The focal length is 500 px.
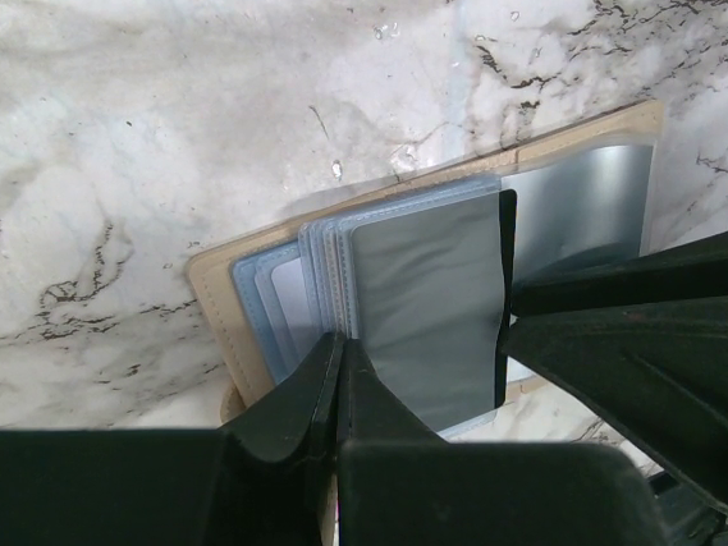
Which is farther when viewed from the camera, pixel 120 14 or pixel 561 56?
pixel 561 56

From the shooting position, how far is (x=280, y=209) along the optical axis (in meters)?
0.136

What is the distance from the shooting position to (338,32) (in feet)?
0.405

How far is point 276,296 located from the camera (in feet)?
0.460

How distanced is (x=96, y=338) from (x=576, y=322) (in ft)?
0.441

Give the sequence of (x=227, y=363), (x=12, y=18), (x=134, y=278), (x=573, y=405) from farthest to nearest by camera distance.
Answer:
(x=573, y=405), (x=227, y=363), (x=134, y=278), (x=12, y=18)

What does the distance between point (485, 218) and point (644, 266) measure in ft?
0.180

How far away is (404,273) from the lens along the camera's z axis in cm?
14.6

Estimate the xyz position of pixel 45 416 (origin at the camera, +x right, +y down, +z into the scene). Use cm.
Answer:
(-8.8, 3.9, 13.5)

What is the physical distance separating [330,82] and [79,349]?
96 mm

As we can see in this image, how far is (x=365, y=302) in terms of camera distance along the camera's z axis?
0.145 meters

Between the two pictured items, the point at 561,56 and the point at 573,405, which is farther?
the point at 573,405

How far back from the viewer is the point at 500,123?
0.152m

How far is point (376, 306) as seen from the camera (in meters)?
0.147

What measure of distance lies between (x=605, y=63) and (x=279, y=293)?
0.405 feet

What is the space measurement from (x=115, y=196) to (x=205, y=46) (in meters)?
0.041

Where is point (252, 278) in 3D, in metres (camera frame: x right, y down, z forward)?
(-0.030, 0.001, 0.137)

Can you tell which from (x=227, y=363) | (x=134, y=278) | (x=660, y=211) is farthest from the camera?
(x=660, y=211)

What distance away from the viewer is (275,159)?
130mm

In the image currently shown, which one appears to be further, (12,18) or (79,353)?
(79,353)

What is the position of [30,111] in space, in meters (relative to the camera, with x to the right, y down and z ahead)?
(-0.071, -0.034, 0.106)

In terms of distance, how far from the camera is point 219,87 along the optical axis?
0.118 metres

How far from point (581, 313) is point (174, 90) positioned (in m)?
0.126
